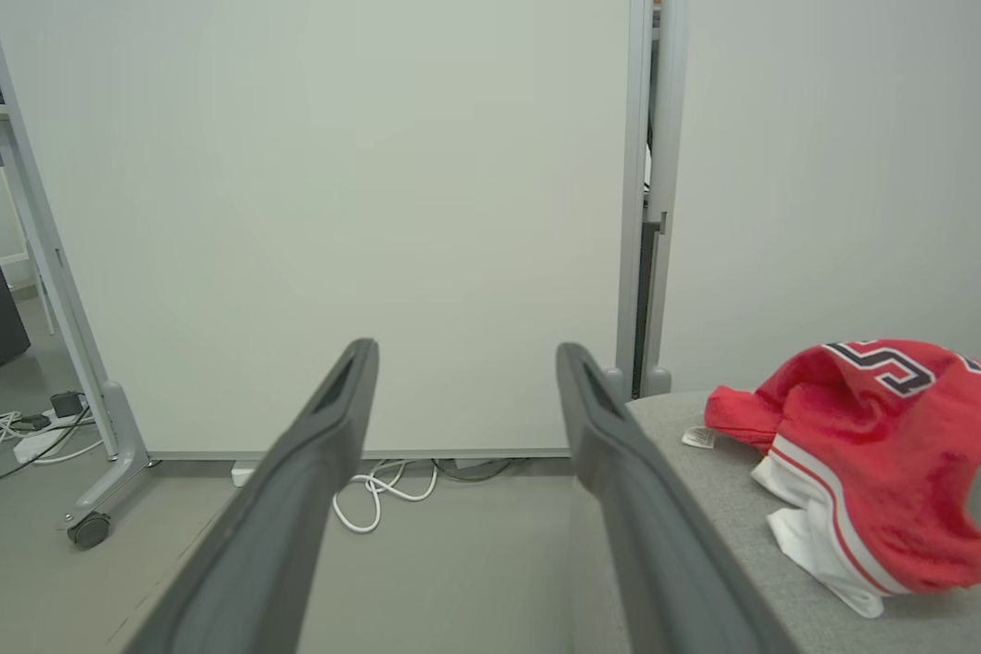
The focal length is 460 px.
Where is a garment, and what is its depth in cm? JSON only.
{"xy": [893, 455], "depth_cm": 24.1}
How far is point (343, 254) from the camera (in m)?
0.753
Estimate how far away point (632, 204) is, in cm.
68.9
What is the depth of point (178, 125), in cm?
69.7
